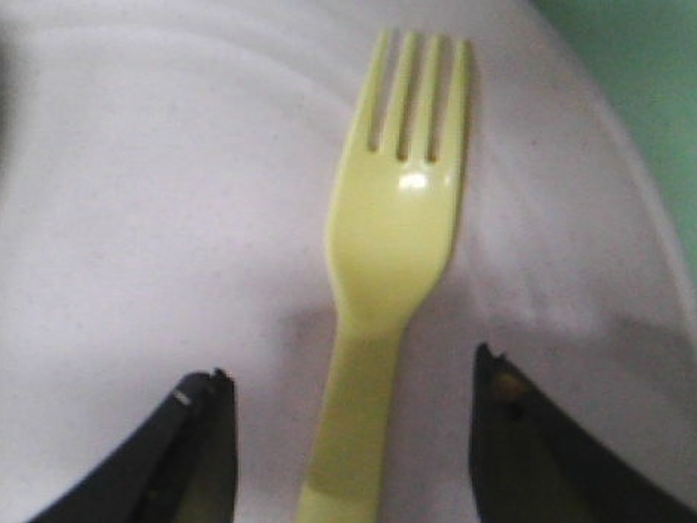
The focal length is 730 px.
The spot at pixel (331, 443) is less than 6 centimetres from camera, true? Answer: no
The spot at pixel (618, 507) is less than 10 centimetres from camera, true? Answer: yes
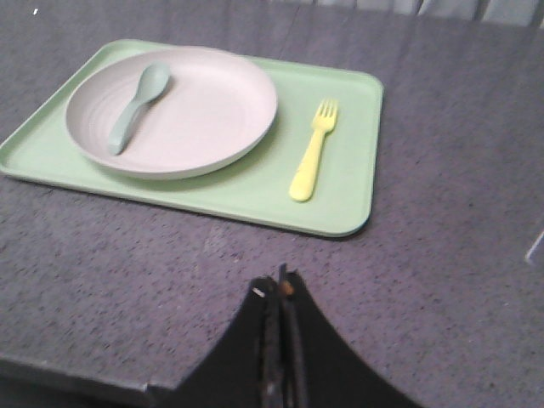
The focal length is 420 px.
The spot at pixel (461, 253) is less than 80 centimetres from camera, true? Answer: yes
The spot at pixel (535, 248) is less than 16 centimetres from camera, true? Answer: no
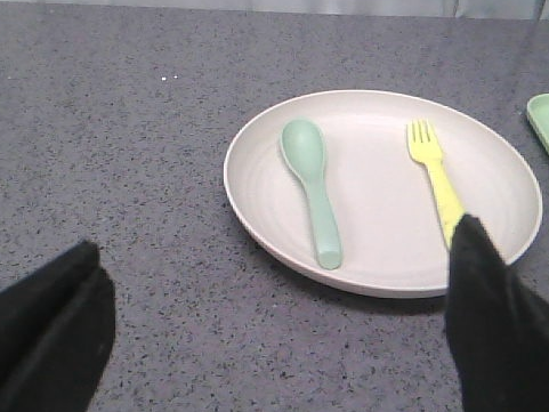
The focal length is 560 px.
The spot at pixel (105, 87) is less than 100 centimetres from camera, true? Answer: yes
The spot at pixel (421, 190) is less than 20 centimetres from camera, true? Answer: no
